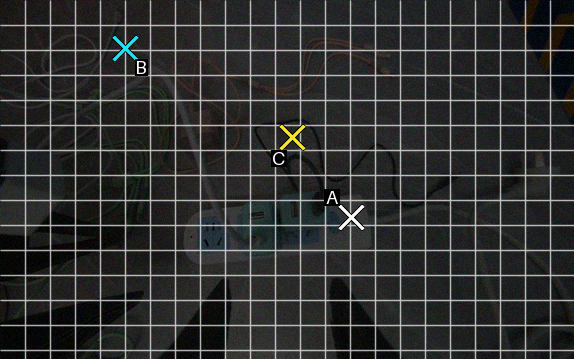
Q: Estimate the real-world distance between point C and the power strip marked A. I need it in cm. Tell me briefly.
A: Looks like 12.3 centimetres.
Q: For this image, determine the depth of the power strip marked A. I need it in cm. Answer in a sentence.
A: Its depth is about 20.3 centimetres.
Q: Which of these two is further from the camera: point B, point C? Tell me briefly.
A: Farther: point B
